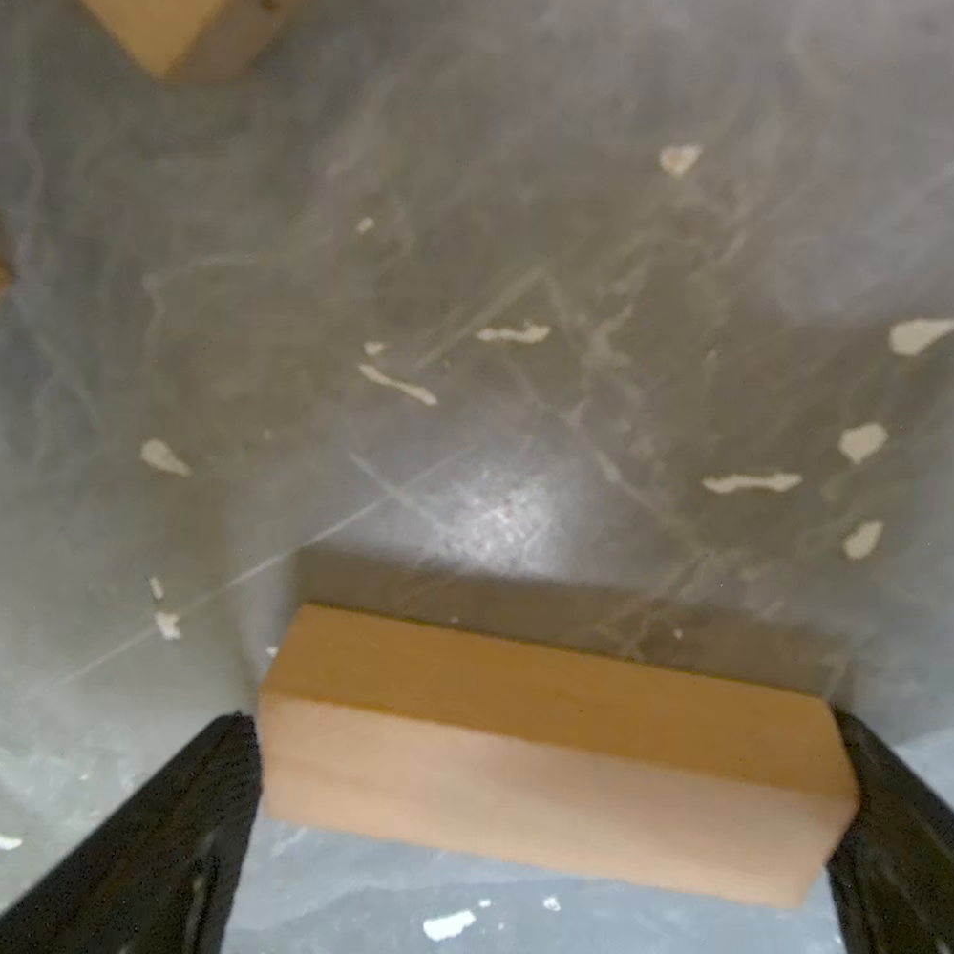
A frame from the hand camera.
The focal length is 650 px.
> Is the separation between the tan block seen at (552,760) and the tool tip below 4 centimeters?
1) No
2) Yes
2)
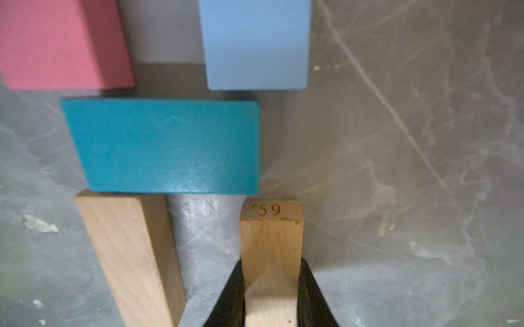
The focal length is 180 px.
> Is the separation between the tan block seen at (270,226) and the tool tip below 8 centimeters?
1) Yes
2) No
1)
